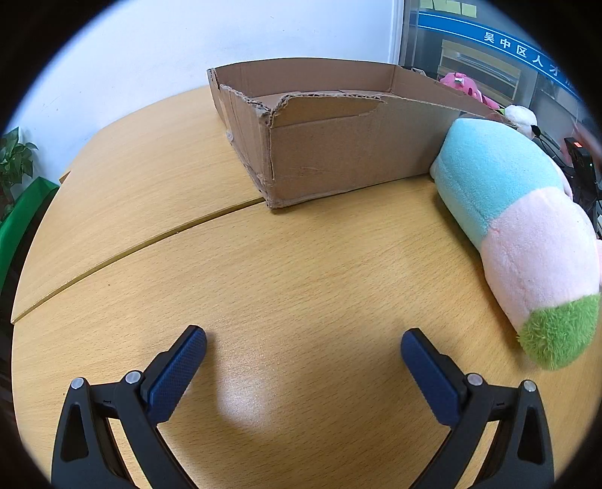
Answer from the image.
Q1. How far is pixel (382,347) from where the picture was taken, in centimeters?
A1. 12.0 centimeters.

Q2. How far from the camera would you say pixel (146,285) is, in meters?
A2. 0.142 meters.

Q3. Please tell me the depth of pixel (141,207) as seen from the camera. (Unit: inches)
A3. 7.6 inches.

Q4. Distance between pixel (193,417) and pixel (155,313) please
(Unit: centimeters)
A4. 7.3 centimeters.

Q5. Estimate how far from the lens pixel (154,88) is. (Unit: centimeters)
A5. 53.4 centimeters.

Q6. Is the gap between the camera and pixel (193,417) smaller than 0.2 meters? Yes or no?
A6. Yes.

